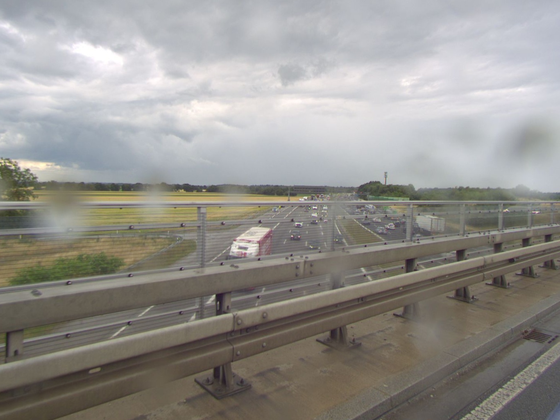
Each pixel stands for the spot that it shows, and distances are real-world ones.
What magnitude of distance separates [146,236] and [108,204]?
68.1 metres

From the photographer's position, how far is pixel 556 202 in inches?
481

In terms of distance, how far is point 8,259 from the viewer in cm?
5019

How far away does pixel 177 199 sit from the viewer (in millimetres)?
3702

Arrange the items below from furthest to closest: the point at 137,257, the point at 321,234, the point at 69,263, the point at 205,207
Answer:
1. the point at 137,257
2. the point at 69,263
3. the point at 321,234
4. the point at 205,207

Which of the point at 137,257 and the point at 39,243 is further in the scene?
the point at 39,243

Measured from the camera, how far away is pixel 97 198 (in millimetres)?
3254

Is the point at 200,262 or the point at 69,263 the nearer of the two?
the point at 69,263

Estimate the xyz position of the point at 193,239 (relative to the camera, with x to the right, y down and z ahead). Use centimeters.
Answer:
(-1433, 466, 6621)

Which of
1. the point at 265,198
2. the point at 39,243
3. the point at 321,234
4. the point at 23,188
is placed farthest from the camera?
the point at 23,188

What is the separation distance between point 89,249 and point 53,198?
61.1m

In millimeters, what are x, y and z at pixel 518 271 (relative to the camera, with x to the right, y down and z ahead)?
(4146, 1019, 7475)

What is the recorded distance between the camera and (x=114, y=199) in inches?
131

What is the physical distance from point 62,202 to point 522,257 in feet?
20.3

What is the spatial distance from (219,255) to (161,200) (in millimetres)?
49882

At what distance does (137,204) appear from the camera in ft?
11.5

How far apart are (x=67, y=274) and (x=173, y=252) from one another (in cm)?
2219

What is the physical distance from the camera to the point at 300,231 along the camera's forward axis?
16.0 feet

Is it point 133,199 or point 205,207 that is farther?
point 205,207

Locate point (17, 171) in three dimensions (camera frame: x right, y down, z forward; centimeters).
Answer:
(-4728, -656, 6984)

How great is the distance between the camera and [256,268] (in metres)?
37.5

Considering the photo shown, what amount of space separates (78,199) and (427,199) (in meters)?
5.53

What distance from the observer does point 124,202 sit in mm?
3360
